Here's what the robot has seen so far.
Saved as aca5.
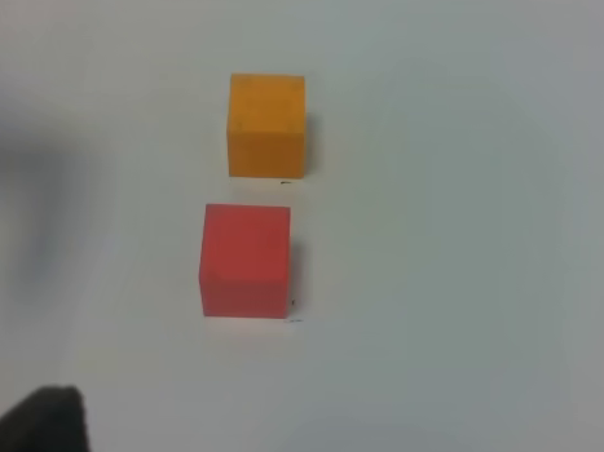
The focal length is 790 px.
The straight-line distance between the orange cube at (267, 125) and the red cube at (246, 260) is 3.3 in.
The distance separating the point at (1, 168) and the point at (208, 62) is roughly 5.6 in.
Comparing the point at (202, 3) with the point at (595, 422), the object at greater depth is the point at (202, 3).
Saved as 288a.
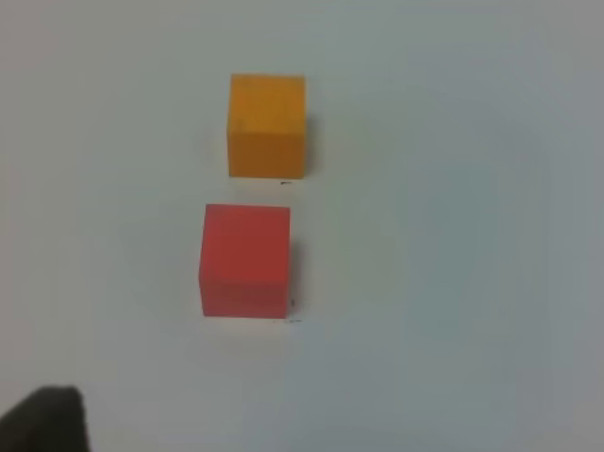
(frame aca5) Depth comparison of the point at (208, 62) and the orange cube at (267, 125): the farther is the point at (208, 62).
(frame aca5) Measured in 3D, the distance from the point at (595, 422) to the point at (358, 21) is 11.8 in.
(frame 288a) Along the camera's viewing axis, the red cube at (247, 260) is 14.3 in out.
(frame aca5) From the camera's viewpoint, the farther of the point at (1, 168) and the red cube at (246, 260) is the point at (1, 168).
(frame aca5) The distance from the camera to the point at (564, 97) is 19.7 in.
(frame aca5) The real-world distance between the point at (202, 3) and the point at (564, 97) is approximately 9.7 in.
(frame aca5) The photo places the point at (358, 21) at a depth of 21.0 in.
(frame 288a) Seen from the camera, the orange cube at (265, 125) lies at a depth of 16.2 in.
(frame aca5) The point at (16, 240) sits 16.2 in from the camera.
